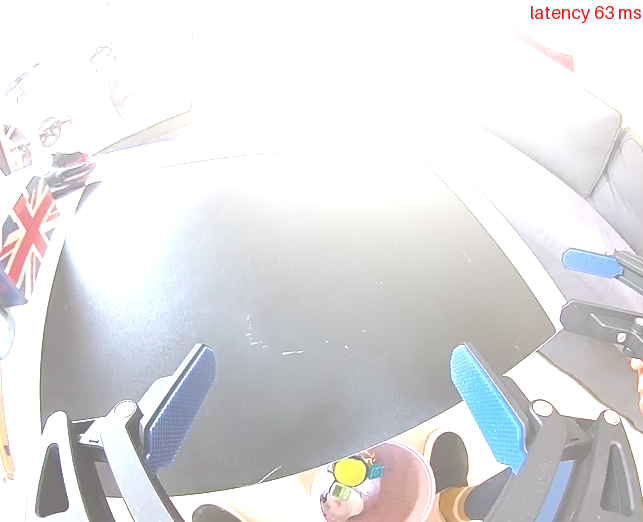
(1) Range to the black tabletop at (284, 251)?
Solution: 0.322 m
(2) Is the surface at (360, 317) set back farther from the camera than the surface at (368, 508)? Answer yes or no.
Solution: no
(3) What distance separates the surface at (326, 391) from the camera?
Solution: 0.227 m
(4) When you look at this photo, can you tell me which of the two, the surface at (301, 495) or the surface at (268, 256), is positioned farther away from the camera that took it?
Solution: the surface at (301, 495)
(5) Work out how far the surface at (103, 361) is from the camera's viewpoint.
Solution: 0.200 m
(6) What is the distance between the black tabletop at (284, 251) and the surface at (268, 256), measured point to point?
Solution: 0.020 m
